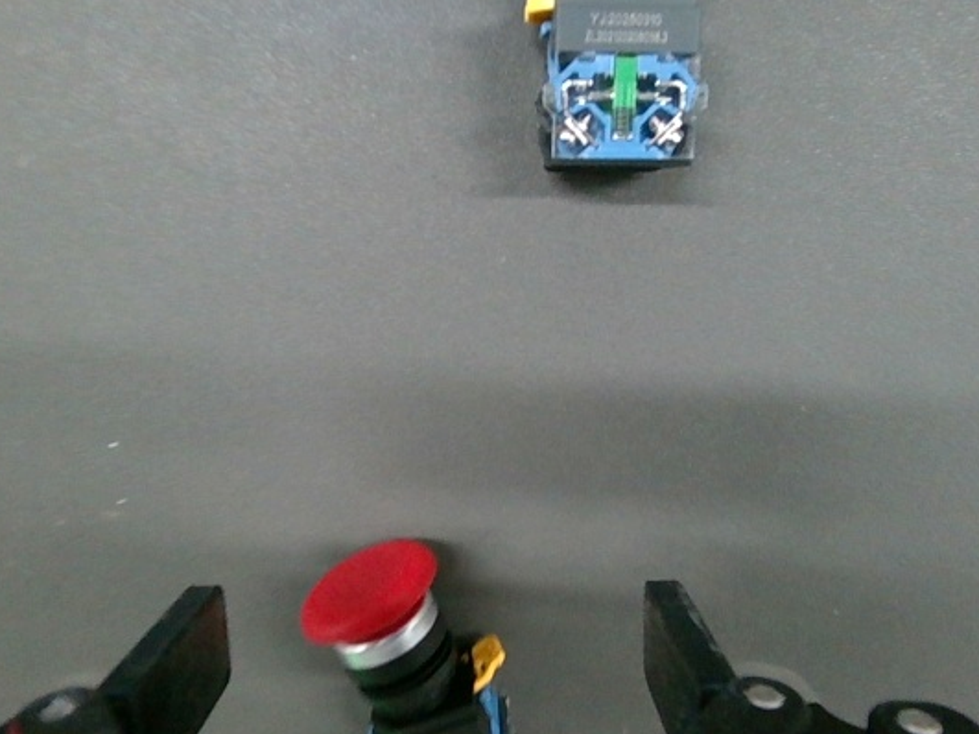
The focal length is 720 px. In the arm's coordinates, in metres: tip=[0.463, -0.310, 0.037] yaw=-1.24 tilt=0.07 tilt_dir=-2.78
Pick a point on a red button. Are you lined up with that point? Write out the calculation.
Red button: at (371, 598)
Spot straight below the gripper: (447, 547)
Error right in the image ≈ -0.019 m
Error up in the image ≈ -0.004 m
Image right, in the arm's axes = (cos(yaw), sin(yaw)) = (cos(-1.24), sin(-1.24)) = (0.325, -0.946)
Image up, in the arm's axes = (-sin(yaw), cos(yaw)) = (0.946, 0.325)
Move = error right × image right + error up × image up = -0.019 × (0.325, -0.946) + (-0.004) × (0.946, 0.325) = (-0.010, 0.017) m
Goal = tip + move = (0.463, -0.310) + (-0.010, 0.017) = (0.453, -0.293) m
Length of the move = √((-0.010)² + 0.017²) = 0.01972 m
Lined up (within 0.02 m)? 0.01972 < 0.02, so yes
